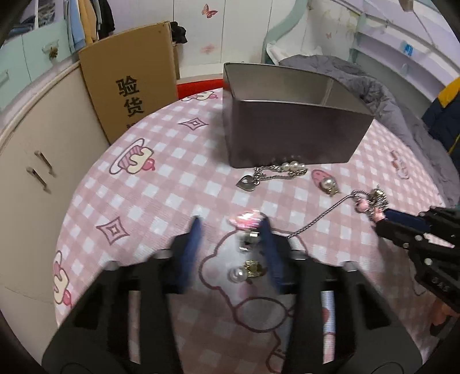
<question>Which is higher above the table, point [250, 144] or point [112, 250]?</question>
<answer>Point [250, 144].</answer>
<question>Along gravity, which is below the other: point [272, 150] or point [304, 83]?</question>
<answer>Point [272, 150].</answer>
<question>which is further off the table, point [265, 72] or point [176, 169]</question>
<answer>Point [265, 72].</answer>
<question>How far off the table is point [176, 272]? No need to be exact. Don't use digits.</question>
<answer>Four centimetres.</answer>
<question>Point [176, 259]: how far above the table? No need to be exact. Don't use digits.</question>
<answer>Four centimetres.</answer>
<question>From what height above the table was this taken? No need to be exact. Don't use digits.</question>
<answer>Twelve centimetres.</answer>
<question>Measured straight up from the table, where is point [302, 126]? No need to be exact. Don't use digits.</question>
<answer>Five centimetres.</answer>
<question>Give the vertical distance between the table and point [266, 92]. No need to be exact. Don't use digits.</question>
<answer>Three centimetres.</answer>
